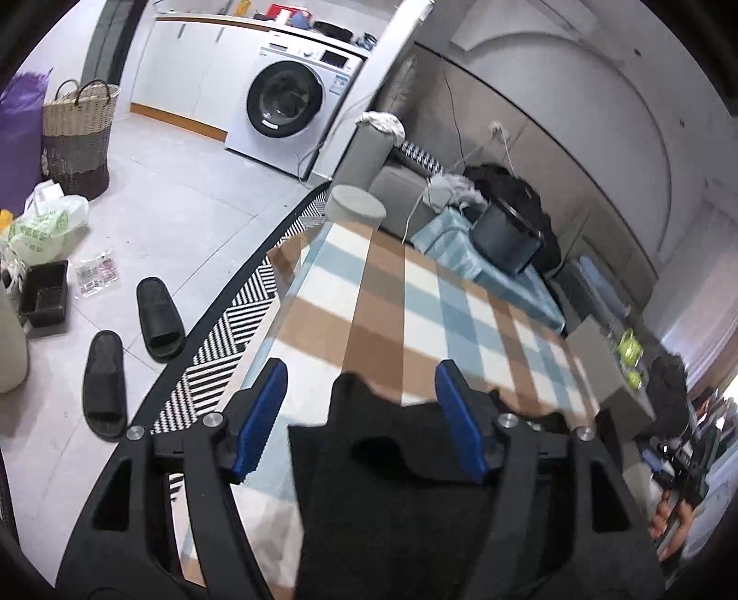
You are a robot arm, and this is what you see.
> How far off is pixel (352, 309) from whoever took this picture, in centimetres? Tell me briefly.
The photo places pixel (352, 309) at a depth of 36.1 cm.
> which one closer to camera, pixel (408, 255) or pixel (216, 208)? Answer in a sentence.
From the camera's viewpoint, the closer of pixel (408, 255) and pixel (216, 208) is pixel (408, 255).
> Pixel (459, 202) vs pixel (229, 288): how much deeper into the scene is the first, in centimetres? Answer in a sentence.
The distance from the camera to pixel (459, 202) exceeds that to pixel (229, 288) by 52.0 cm.
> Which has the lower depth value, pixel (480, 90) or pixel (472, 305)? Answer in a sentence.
Looking at pixel (480, 90) and pixel (472, 305), the camera sits closer to pixel (472, 305).
